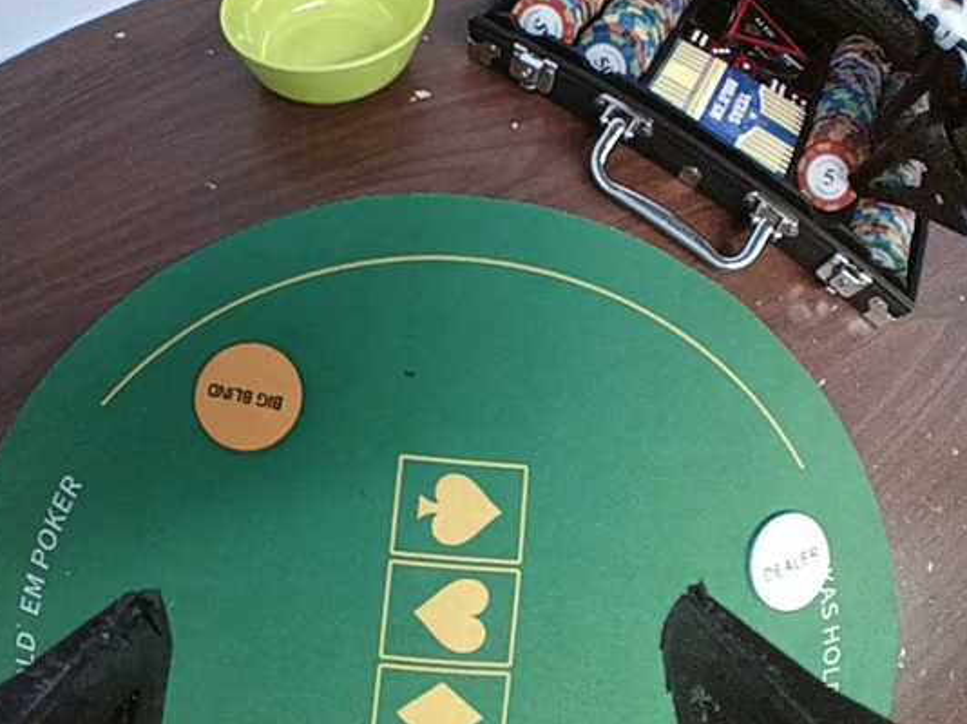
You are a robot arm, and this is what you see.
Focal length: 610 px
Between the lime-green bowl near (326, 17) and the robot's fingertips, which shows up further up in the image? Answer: the lime-green bowl near (326, 17)
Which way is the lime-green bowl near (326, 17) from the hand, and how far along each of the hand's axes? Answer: left 5.6 cm, up 11.4 cm, forward 31.4 cm
